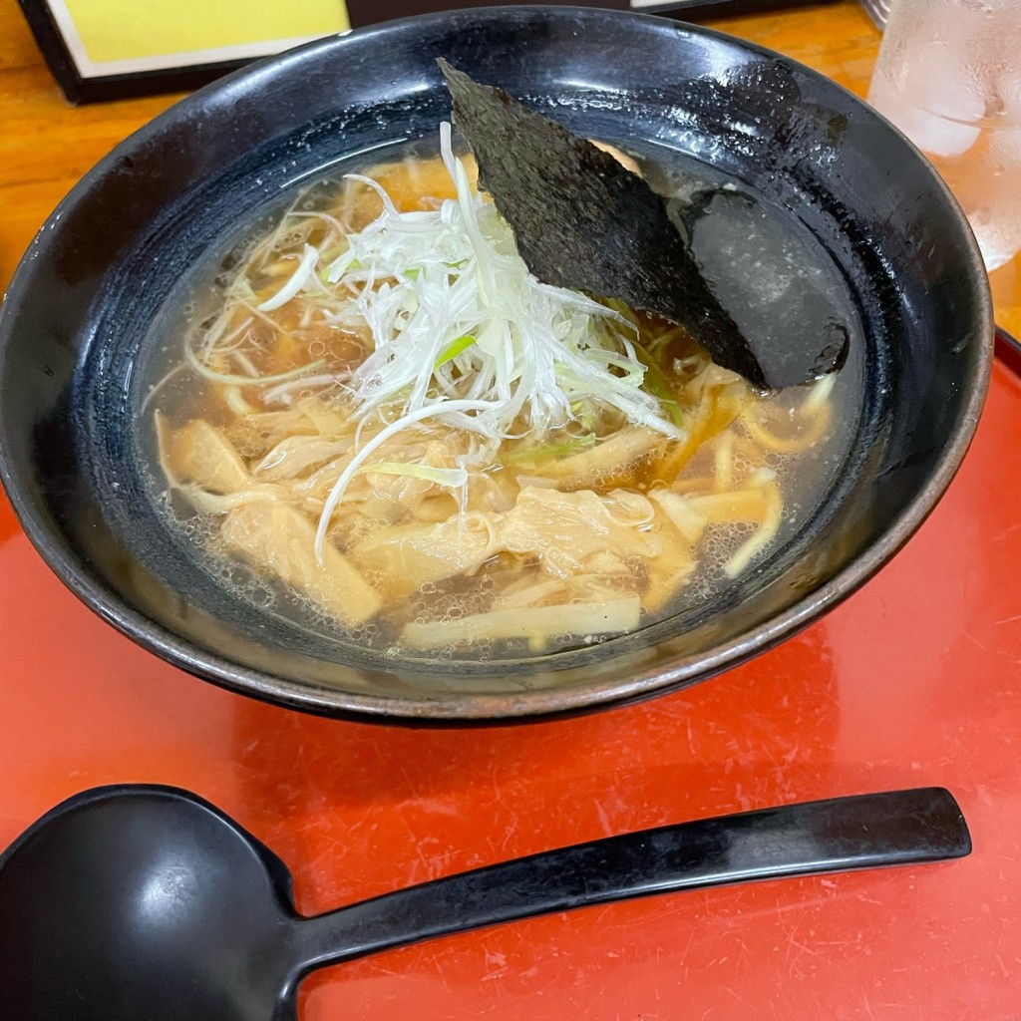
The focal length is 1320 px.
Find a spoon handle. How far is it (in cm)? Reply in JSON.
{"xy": [649, 868], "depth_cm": 24.0}
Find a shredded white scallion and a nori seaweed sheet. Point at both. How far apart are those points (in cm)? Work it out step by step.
Shredded white scallion: pixel (464, 329), depth: about 28.4 cm
Nori seaweed sheet: pixel (608, 230), depth: about 27.0 cm
Gap in the image plane: about 3.5 cm
Depth gap = 28.4 - 27.0 = 1.4 cm
Distance = sqrt(gap in the image plane^2 + depth gap^2) = sqrt(3.5^2 + 1.4^2) = 3.8 cm
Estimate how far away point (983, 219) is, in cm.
35.3
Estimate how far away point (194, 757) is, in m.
0.27
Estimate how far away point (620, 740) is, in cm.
26.6
